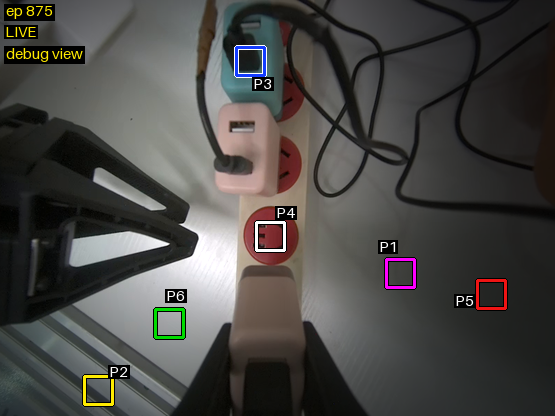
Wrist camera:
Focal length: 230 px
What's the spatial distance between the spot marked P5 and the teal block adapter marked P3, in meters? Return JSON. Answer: {"result_m": 0.219}
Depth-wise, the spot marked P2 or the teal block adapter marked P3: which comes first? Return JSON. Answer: {"result": "teal block adapter marked P3"}
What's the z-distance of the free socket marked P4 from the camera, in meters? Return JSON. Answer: {"result_m": 0.156}
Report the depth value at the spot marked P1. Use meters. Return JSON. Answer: {"result_m": 0.183}
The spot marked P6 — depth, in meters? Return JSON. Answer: {"result_m": 0.197}
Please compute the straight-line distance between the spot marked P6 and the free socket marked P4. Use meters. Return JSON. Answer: {"result_m": 0.123}
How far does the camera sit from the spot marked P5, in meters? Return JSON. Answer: {"result_m": 0.179}
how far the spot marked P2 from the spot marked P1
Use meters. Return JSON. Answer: {"result_m": 0.275}
